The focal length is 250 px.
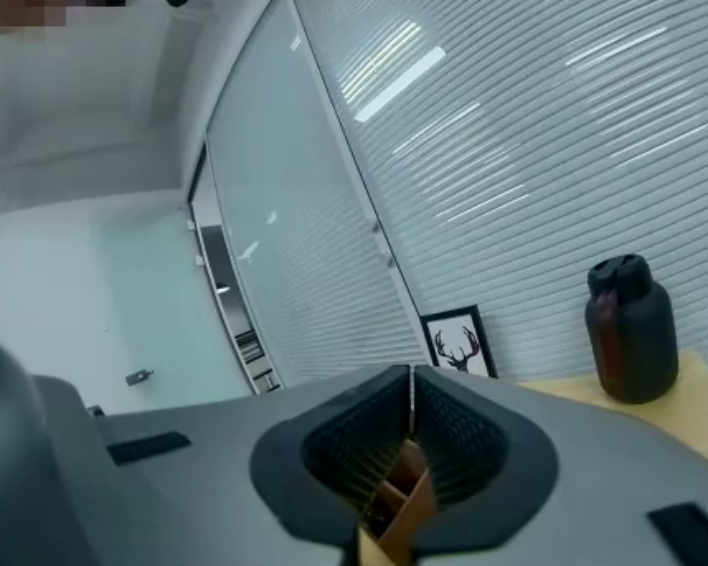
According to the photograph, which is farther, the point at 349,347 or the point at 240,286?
the point at 240,286

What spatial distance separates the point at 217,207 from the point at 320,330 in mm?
1111

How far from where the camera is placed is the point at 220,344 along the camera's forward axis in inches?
85.07

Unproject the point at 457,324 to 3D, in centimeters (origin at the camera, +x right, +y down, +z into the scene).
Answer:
(22.4, 9.6, 51.8)

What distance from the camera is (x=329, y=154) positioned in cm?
70.6

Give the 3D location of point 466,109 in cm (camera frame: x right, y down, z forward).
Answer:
(21.8, -35.8, 40.0)

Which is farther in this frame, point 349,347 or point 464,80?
point 349,347

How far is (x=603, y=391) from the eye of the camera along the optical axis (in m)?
0.282

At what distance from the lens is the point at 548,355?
427 mm

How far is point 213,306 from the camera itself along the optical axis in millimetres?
2193

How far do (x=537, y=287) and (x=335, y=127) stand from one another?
2.167 feet

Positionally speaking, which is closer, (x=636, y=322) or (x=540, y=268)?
(x=636, y=322)

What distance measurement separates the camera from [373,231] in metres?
0.629

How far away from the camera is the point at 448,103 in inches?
16.60

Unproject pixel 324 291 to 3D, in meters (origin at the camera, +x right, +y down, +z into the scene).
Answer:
(-0.104, 0.029, 0.899)

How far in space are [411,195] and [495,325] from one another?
365 millimetres

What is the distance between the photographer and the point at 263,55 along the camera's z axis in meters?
0.861

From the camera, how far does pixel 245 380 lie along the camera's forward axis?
2.187 m

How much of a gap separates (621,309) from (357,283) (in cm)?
64.8

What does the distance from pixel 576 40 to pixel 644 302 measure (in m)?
0.478

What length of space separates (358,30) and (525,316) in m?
0.878

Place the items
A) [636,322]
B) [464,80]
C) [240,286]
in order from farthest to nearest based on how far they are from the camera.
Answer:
[240,286], [464,80], [636,322]

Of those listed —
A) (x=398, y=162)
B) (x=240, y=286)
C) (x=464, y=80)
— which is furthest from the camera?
(x=240, y=286)
